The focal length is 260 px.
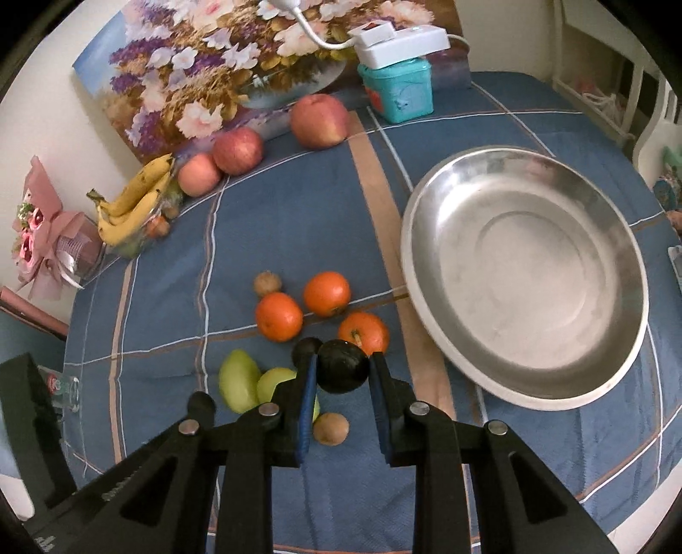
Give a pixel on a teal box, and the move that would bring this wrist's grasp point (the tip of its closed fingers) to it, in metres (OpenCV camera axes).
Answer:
[398, 91], offset (0.071, -0.284, 0.117)

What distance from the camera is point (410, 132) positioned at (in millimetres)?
272

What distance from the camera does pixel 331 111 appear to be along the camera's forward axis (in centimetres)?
26.2

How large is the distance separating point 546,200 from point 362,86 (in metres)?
0.30

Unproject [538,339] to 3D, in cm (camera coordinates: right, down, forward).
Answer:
(15.1, 3.6, 15.5)

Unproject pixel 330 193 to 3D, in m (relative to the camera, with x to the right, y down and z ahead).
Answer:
(-0.010, -0.105, 0.263)

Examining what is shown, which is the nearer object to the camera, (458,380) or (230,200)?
(458,380)

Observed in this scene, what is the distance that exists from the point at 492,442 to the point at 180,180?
0.46 metres

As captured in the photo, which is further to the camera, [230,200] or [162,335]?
[230,200]

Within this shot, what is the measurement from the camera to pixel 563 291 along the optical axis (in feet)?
0.52

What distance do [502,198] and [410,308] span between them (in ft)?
0.48

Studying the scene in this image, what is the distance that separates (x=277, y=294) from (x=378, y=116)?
0.29 meters

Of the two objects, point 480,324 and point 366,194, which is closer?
point 480,324

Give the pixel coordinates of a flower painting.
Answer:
(205,71)

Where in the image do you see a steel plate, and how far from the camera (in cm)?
(524, 273), 17.8 cm

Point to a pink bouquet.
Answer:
[38,238]

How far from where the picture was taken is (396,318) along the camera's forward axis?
197 millimetres

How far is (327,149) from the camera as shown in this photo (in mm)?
301

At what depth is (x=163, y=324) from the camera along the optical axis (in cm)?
27.9

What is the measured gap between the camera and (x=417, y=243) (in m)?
0.19

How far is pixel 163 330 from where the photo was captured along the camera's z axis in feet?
0.90
